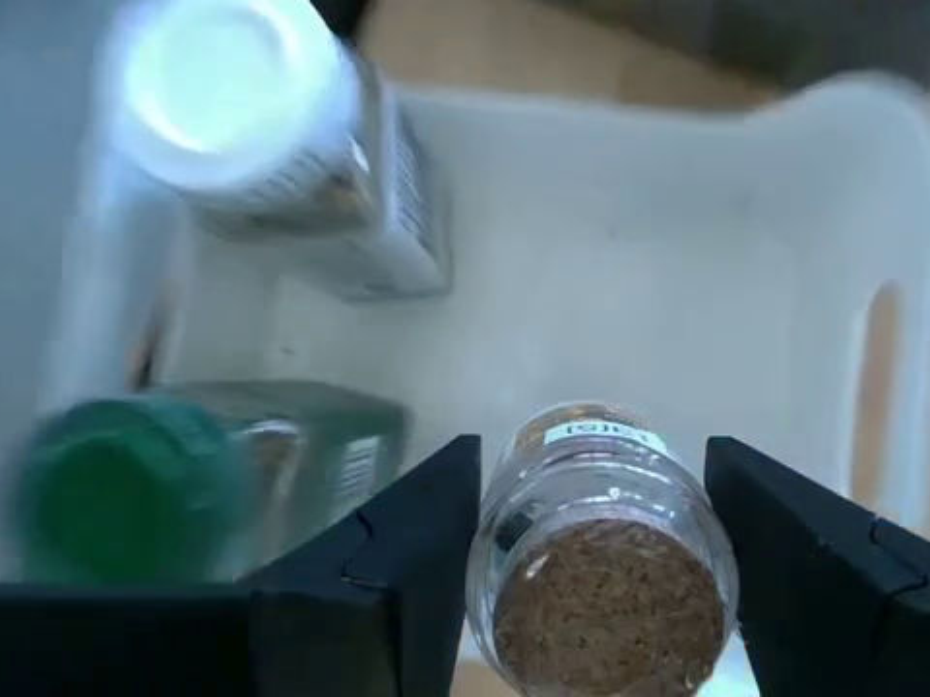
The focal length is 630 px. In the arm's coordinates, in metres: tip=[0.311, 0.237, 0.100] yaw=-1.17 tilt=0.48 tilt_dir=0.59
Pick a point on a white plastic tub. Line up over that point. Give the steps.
White plastic tub: pixel (837, 252)
Where the gripper would land: (590, 463)
Error right in the image: about 0.083 m
Error up in the image: about 0.066 m
Image right, in the arm's axes = (cos(yaw), sin(yaw)) = (cos(-1.17), sin(-1.17)) = (0.390, -0.921)
Image up, in the arm's axes = (-sin(yaw), cos(yaw)) = (0.921, 0.390)
Move = error right * image right + error up * image up = 0.083 * (0.390, -0.921) + 0.066 * (0.921, 0.390) = (0.093, -0.051) m
Target = tip + move = (0.311, 0.237) + (0.093, -0.051) = (0.404, 0.186) m
Distance to move = sqrt(0.093^2 + (-0.051)^2) = 0.106 m
Lined up before the move (within 0.02 m)? 0.106 >= 0.02, so no
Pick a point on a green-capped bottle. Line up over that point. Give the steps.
Green-capped bottle: pixel (159, 483)
Where the gripper would land: (590, 463)
Error right in the image: about -0.075 m
Error up in the image: about -0.003 m
Image right, in the arm's axes = (cos(yaw), sin(yaw)) = (cos(-1.17), sin(-1.17)) = (0.390, -0.921)
Image up, in the arm's axes = (-sin(yaw), cos(yaw)) = (0.921, 0.390)
Move = error right * image right + error up * image up = -0.075 * (0.390, -0.921) + (-0.003) * (0.921, 0.390) = (-0.032, 0.068) m
Target = tip + move = (0.311, 0.237) + (-0.032, 0.068) = (0.279, 0.305) m
Distance to move = sqrt((-0.032)^2 + 0.068^2) = 0.075 m
Lined up before the move (within 0.02 m)? 0.075 >= 0.02, so no
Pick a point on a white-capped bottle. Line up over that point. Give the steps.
White-capped bottle: pixel (256, 117)
Where the gripper would land: (590, 463)
Error right in the image: about -0.059 m
Error up in the image: about 0.062 m
Image right, in the arm's axes = (cos(yaw), sin(yaw)) = (cos(-1.17), sin(-1.17)) = (0.390, -0.921)
Image up, in the arm's axes = (-sin(yaw), cos(yaw)) = (0.921, 0.390)
Move = error right * image right + error up * image up = -0.059 * (0.390, -0.921) + 0.062 * (0.921, 0.390) = (0.034, 0.079) m
Target = tip + move = (0.311, 0.237) + (0.034, 0.079) = (0.345, 0.316) m
Distance to move = sqrt(0.034^2 + 0.079^2) = 0.086 m
Lined up before the move (within 0.02 m)? 0.086 >= 0.02, so no
